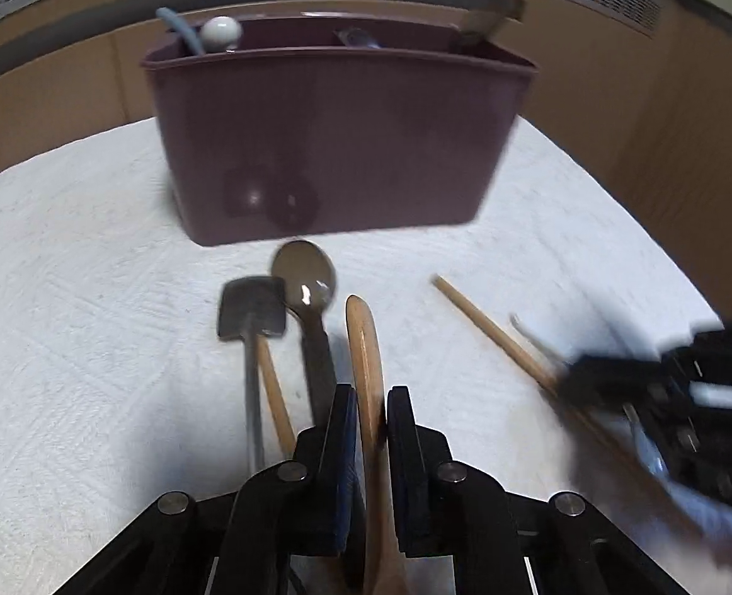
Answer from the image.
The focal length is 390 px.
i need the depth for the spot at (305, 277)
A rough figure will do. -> approximately 182 mm
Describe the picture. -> A black gripper is at a wooden utensil on a white table, with other utensils lying around and a dark purple bin behind them.
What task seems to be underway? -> Sorting utensils with a gripper
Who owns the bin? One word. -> Unknown
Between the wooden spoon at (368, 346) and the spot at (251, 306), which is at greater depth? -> the spot at (251, 306)
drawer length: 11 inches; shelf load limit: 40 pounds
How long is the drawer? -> 11 inches
